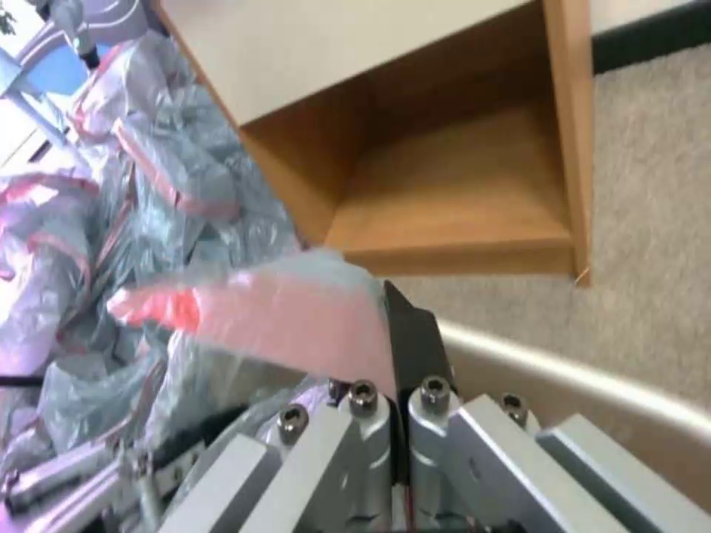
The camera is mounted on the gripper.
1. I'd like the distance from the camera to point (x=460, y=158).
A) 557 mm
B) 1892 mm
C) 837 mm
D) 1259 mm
A) 557 mm
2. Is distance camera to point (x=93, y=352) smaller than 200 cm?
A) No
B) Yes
B) Yes
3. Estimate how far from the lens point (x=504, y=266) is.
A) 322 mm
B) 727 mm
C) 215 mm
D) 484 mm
D) 484 mm
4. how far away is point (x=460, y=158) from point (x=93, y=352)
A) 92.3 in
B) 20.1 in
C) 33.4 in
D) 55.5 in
C) 33.4 in
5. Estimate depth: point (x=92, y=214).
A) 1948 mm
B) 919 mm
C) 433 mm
B) 919 mm
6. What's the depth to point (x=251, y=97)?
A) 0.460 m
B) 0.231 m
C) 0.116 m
A) 0.460 m
